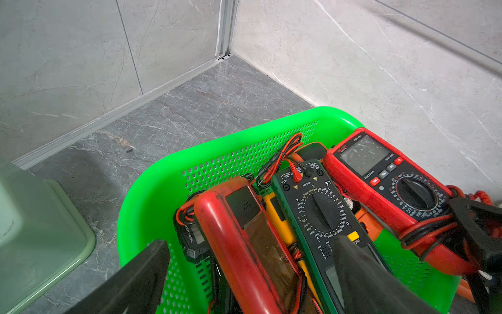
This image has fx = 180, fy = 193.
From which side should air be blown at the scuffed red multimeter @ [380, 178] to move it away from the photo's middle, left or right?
Left.

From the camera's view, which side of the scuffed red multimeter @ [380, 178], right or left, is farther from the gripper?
Right.

